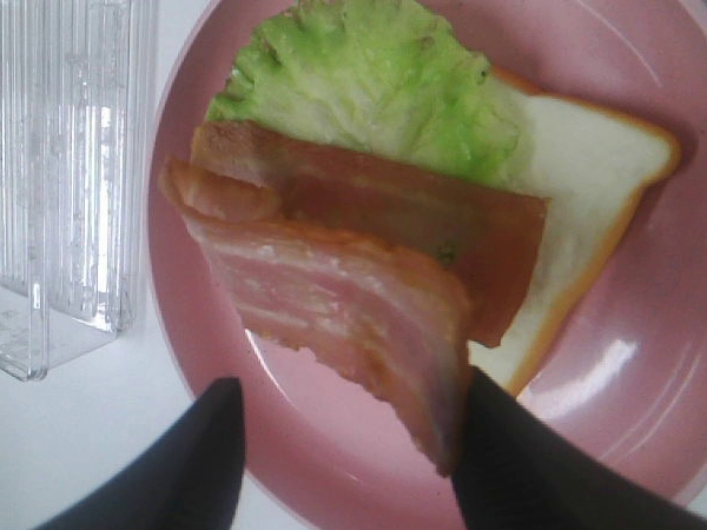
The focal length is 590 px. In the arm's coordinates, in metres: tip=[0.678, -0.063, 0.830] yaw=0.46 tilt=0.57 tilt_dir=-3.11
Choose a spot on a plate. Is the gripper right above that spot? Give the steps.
Plate: at (621, 383)
Where the gripper would land: (461, 326)
Error right in the image ≈ 0.048 m
Error up in the image ≈ -0.009 m
Image right, in the arm's axes = (cos(yaw), sin(yaw)) = (cos(0.46), sin(0.46)) = (0.896, 0.444)
Image up, in the arm's axes = (-sin(yaw), cos(yaw)) = (-0.444, 0.896)
Move = error right · image right + error up · image up = 0.048 · (0.896, 0.444) + (-0.009) · (-0.444, 0.896) = (0.047, 0.013) m
Target = tip + move = (0.678, -0.063) + (0.047, 0.013) = (0.725, -0.050) m
Distance to move = √(0.047² + 0.013²) = 0.049 m
Lined up (within 0.02 m)? 0.049 ≥ 0.02, so no
